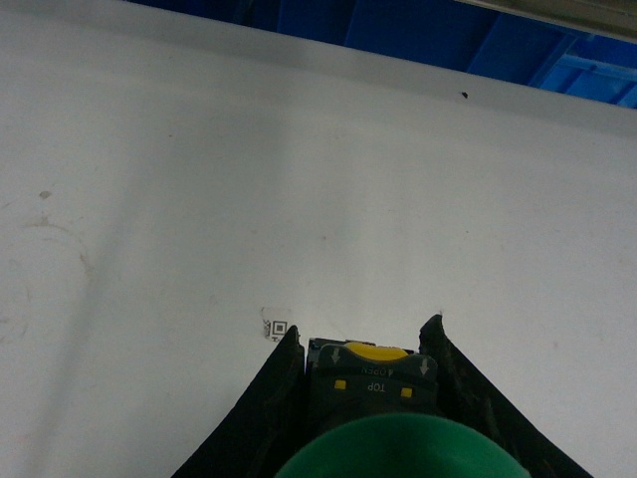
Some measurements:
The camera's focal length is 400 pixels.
> what depth is the green button at [403, 450] at
Approx. 5.9 centimeters.
> The point at [435, 258] further away than the point at [318, 373]? (Y/N)
Y.
> How far do you reckon the green button at [403, 450] is from the point at [483, 217]?
Approx. 23.9 centimeters.
